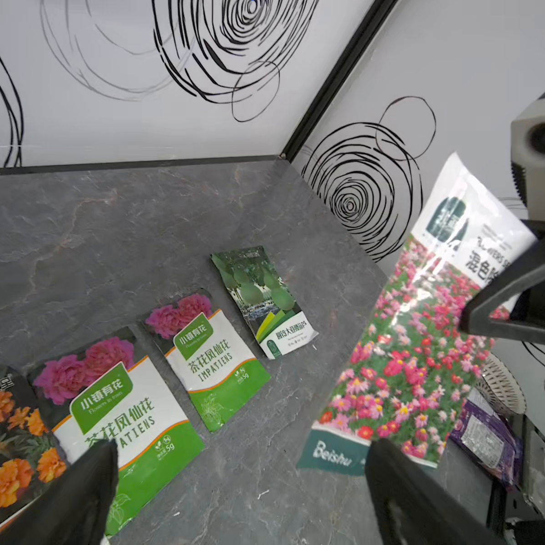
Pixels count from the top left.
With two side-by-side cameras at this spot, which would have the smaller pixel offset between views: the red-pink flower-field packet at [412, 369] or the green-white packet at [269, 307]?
The green-white packet

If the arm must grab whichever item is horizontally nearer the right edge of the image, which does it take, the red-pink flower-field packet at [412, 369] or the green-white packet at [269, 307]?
The red-pink flower-field packet

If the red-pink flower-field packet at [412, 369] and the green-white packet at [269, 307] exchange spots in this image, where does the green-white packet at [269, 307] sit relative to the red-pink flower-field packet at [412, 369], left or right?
Right

